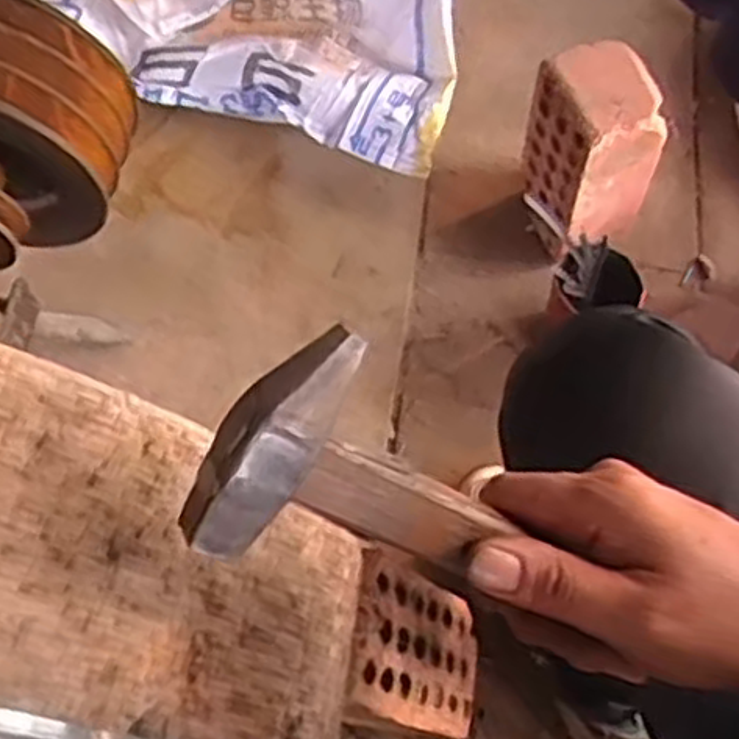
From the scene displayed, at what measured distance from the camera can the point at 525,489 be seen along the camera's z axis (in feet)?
1.228

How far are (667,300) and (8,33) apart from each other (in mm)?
681

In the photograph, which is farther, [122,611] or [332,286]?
[332,286]

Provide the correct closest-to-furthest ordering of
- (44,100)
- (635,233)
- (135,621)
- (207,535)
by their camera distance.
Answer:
1. (207,535)
2. (135,621)
3. (44,100)
4. (635,233)

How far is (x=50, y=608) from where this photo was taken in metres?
0.329

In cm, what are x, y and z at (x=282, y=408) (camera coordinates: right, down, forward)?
(-2.8, 1.2, 31.4)

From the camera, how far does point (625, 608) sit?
1.139 ft

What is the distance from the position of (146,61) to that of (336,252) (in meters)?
0.296

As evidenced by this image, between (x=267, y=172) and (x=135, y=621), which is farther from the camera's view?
(x=267, y=172)

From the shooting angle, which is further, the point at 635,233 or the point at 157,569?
the point at 635,233

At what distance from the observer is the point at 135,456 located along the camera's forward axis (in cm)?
36.0

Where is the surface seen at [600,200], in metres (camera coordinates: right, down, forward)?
(0.219, -0.160, 0.918)

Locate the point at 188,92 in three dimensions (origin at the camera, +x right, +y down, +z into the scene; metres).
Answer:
(-0.194, -0.297, 1.041)

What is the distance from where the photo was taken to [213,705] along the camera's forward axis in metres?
0.380

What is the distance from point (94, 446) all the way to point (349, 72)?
766 mm

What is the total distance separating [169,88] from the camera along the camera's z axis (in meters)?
1.042

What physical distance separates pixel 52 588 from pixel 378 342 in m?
0.680

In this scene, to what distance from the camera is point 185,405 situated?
980 millimetres

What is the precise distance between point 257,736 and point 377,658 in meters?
0.308

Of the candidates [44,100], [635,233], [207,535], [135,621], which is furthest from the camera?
[635,233]

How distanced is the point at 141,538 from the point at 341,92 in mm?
752

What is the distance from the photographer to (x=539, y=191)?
3.197 ft

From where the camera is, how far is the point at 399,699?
72.6 cm
